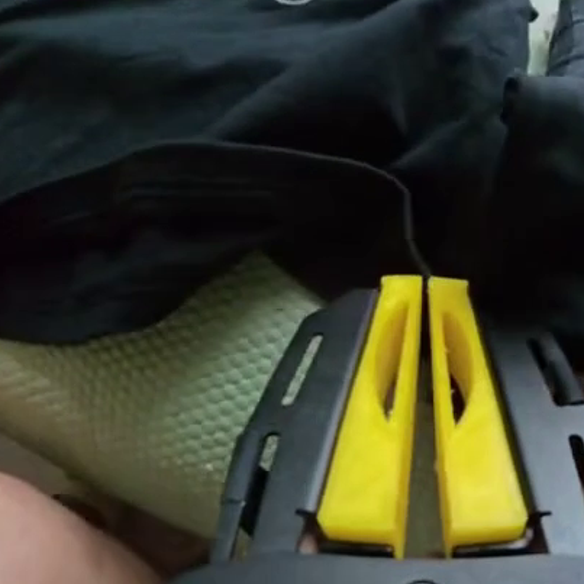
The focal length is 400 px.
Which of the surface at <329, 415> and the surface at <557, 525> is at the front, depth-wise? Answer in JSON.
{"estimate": "surface at <557, 525>"}
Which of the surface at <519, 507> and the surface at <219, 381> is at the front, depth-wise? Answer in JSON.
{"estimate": "surface at <519, 507>"}
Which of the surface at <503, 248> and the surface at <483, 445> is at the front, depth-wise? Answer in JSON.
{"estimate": "surface at <483, 445>"}
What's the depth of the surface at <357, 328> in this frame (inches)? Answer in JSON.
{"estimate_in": 3.8}
